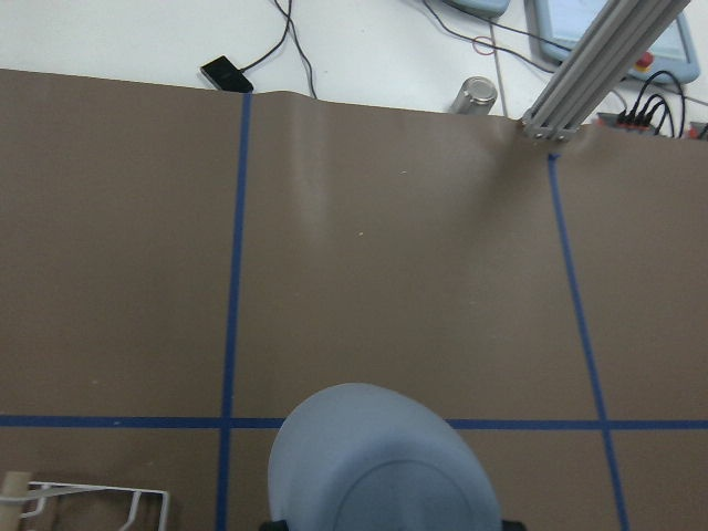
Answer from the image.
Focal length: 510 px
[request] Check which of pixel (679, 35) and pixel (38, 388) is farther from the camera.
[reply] pixel (679, 35)
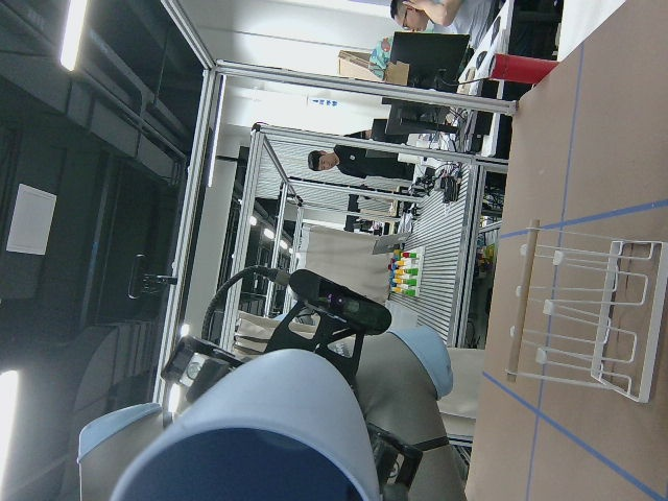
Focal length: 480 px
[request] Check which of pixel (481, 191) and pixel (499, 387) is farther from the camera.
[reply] pixel (481, 191)
